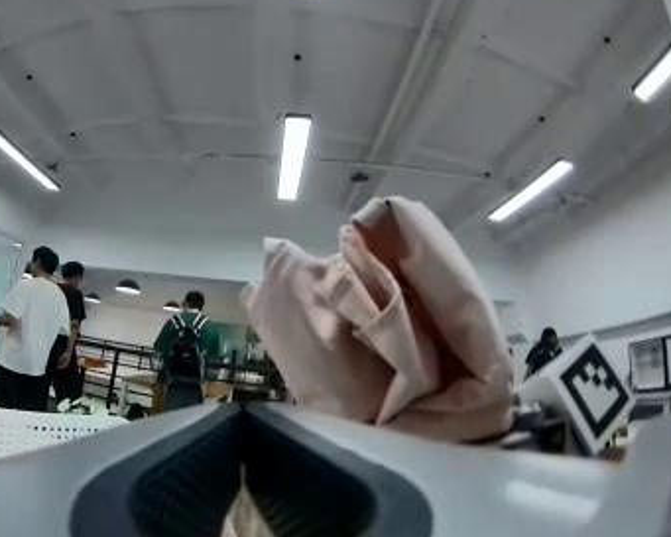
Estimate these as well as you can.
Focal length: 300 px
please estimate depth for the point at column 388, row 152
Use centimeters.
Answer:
346.0 centimeters
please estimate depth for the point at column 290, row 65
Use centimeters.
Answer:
232.8 centimeters
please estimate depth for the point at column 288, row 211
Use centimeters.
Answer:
427.9 centimeters
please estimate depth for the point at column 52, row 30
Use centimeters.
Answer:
139.1 centimeters
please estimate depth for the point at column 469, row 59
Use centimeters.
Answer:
215.5 centimeters
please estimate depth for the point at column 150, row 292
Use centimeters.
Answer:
464.8 centimeters
